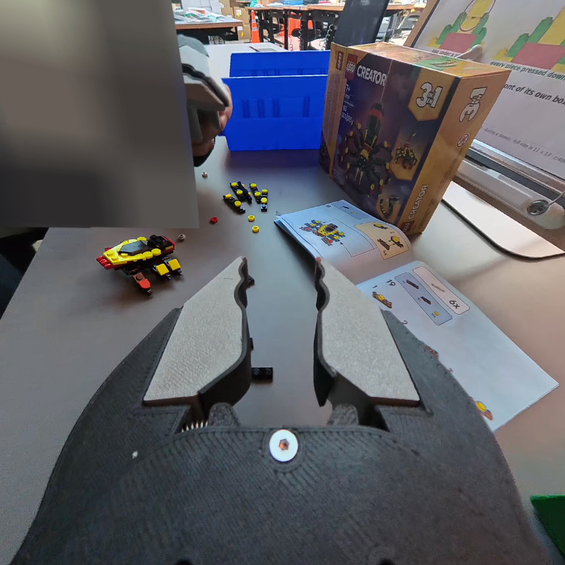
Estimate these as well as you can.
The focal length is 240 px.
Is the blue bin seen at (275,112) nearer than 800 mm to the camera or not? Yes.
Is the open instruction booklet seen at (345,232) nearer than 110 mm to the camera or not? No.
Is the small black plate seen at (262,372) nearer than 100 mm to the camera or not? No.
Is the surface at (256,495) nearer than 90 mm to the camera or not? Yes.
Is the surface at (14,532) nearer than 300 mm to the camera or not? Yes.
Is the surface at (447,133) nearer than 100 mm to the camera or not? No.
